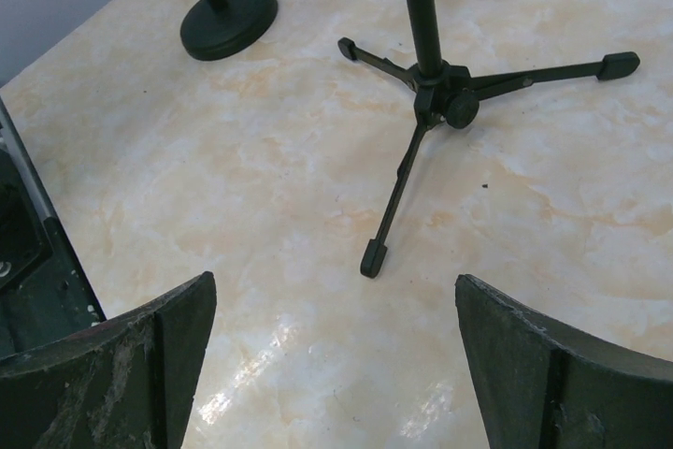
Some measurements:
fingertips to the tripod stand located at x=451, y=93 under 40 cm? True or false?

True.

